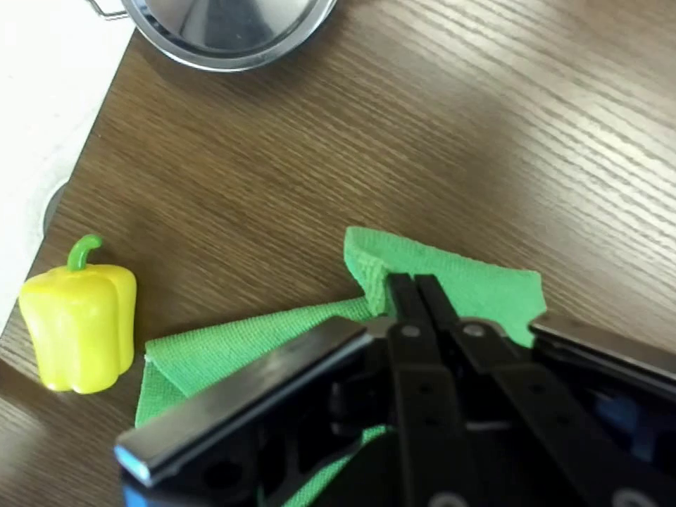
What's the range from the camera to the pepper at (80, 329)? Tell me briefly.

That's 9.1 in.

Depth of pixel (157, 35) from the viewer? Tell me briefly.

It's 8.5 in away.

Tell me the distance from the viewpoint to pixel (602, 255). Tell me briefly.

It's roughly 9.7 in from the lens.

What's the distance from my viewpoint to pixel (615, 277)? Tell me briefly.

9.7 in.

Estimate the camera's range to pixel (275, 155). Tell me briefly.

About 9.9 in from the camera.

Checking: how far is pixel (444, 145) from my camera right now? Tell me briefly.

It's 9.7 in away.

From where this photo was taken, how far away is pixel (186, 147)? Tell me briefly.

10.0 in.

